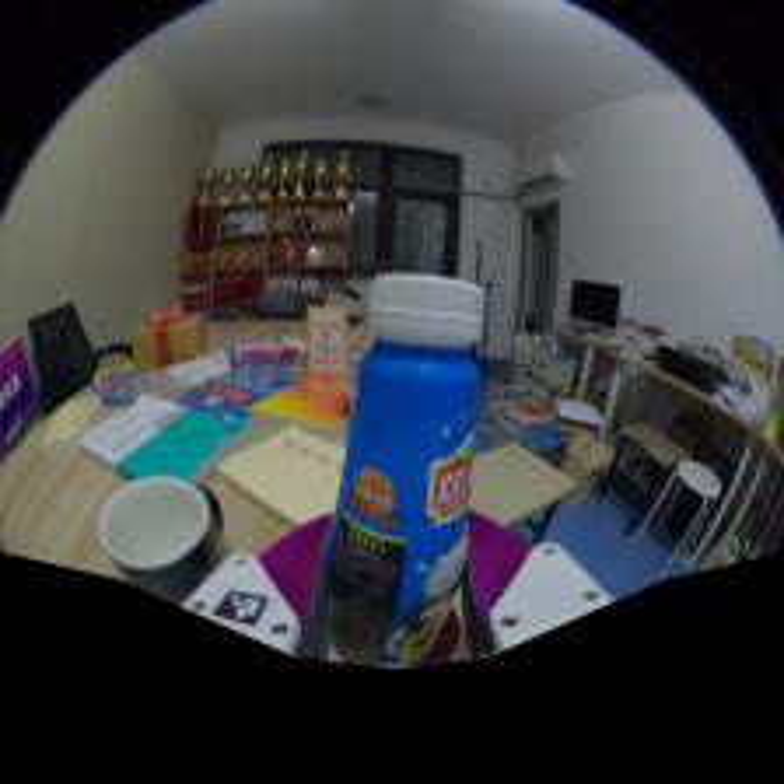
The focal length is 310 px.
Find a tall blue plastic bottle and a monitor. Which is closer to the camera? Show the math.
Tall blue plastic bottle: at (414, 456), depth ≈ 8.3 cm
Monitor: at (603, 323), depth ≈ 190.0 cm
Compare the depths: 8.3 < 190.0
Closer: tall blue plastic bottle
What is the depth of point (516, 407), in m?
1.632
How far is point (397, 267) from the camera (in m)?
3.210
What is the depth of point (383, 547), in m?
0.086
